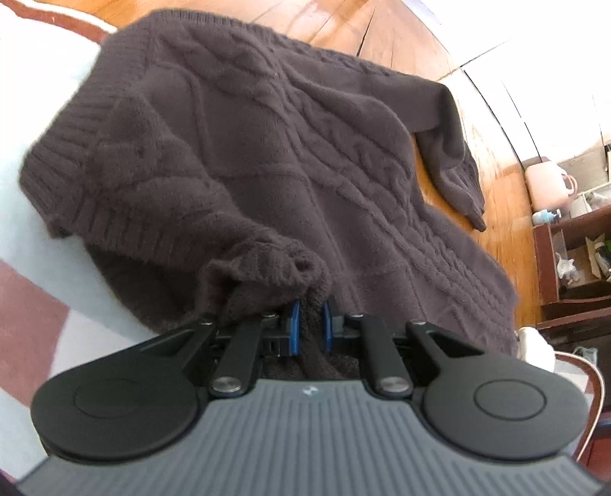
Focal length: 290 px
does the spot at (479,198) sit closer to the lens than the spot at (115,172) does
Yes or no?
Answer: No
Camera distance of the spot at (111,121)?
Answer: 0.098m
For this image, determine the depth of the spot at (537,205).
Answer: 1.102m
What's the camera's distance to the spot at (230,94)?
Answer: 0.156m
Has the spot at (308,164) got more than 0.08m of space between it and the camera? Yes or no?
Answer: Yes
Report the depth value at the spot at (135,339).
Answer: 0.125m
